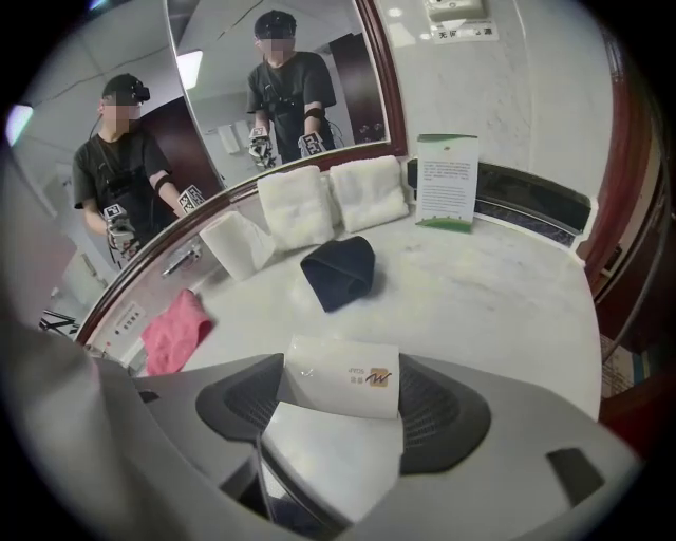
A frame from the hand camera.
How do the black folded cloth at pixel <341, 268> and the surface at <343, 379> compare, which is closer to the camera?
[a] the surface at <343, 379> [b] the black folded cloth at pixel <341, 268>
a
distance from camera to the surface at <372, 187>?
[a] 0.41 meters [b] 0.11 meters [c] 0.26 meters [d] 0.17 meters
c
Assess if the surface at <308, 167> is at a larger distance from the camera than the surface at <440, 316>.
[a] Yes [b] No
a
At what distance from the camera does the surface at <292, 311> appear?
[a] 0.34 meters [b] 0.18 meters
b
